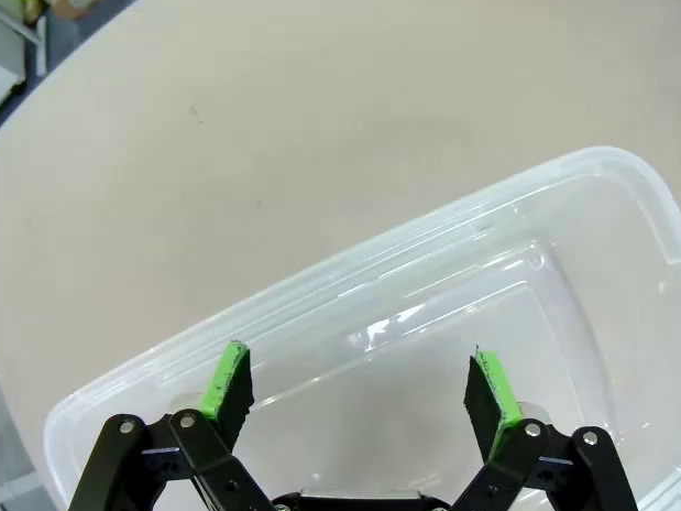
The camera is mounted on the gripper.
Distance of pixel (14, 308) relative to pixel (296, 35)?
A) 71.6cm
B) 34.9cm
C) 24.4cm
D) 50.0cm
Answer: B
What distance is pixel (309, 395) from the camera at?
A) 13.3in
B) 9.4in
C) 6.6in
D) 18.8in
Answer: B
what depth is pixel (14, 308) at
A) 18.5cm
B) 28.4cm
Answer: B
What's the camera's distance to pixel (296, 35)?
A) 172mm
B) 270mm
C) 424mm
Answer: B
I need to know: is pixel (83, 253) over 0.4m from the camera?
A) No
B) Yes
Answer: A
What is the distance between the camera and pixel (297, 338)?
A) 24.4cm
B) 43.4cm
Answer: A
